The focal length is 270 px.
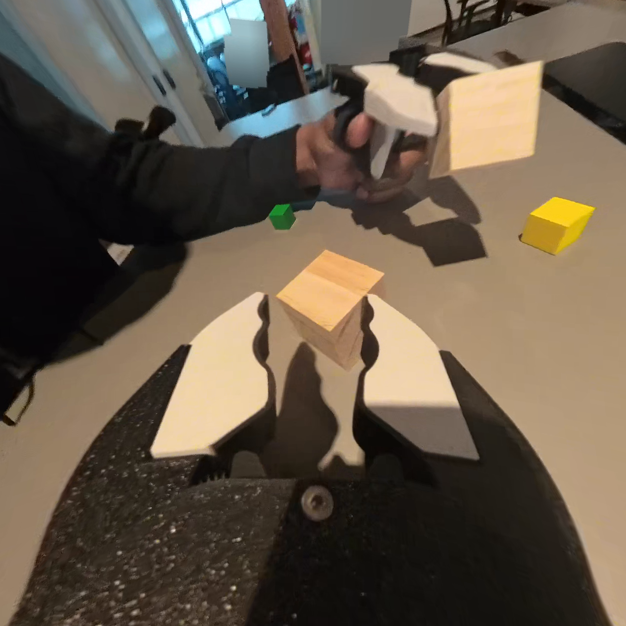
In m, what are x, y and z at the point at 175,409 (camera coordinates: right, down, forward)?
(-0.035, 0.025, 0.069)

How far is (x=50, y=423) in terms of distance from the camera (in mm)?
237

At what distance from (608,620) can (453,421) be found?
0.375 ft

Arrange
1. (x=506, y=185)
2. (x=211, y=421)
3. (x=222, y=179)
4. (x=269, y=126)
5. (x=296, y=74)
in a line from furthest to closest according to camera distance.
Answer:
(x=296, y=74), (x=269, y=126), (x=222, y=179), (x=506, y=185), (x=211, y=421)

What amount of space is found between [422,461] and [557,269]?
20.2 centimetres

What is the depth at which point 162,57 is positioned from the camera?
279.2 centimetres

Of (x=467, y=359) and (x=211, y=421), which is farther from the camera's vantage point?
(x=467, y=359)

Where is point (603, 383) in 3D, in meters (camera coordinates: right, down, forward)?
(0.151, 0.037, 0.139)

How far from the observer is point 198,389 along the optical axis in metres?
0.075

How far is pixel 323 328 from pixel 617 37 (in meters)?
0.606

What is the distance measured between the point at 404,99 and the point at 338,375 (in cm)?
17.0

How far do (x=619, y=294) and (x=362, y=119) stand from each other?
0.196 metres

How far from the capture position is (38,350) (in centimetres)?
29.1

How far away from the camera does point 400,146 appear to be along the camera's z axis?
0.743 ft

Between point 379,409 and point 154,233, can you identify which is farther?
point 154,233

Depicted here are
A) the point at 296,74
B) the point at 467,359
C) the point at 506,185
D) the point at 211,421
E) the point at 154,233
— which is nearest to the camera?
the point at 211,421

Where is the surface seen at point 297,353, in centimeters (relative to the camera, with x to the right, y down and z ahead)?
(-1.2, 3.1, 20.7)

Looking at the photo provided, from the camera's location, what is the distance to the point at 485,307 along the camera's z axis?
0.605 feet

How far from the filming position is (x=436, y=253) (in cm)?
22.7

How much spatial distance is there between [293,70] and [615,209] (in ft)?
8.944

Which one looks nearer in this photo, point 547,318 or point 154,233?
point 547,318

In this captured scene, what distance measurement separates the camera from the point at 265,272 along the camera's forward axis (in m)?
0.281

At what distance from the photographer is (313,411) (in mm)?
176
